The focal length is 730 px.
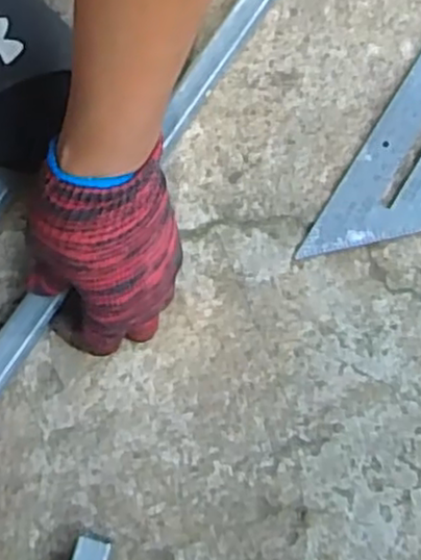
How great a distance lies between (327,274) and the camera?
1.639 ft

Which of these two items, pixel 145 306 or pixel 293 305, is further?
pixel 293 305

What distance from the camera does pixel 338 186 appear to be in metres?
0.510

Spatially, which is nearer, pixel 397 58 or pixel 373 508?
pixel 373 508

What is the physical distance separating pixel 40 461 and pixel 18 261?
0.131m

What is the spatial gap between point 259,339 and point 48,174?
0.603 ft

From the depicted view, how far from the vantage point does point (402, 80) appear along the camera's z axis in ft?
1.717

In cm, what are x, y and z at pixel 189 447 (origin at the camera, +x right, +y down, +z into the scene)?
(-1.3, 10.3, 48.1)

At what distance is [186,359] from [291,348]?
6.9cm

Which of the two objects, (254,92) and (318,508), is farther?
(254,92)

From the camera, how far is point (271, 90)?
53.0cm

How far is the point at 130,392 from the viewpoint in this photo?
490 millimetres

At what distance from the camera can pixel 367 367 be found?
0.485 m

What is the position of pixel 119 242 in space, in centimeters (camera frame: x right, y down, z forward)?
(-5.1, -2.2, 41.3)

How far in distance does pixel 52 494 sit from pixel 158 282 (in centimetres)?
15.0

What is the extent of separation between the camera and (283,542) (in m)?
0.466

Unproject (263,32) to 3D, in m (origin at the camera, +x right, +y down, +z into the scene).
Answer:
(0.040, -0.188, 0.537)

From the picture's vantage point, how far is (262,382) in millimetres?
487

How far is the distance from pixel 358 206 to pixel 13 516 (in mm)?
299

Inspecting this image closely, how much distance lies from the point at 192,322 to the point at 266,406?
7.2 centimetres

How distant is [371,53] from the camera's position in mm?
531
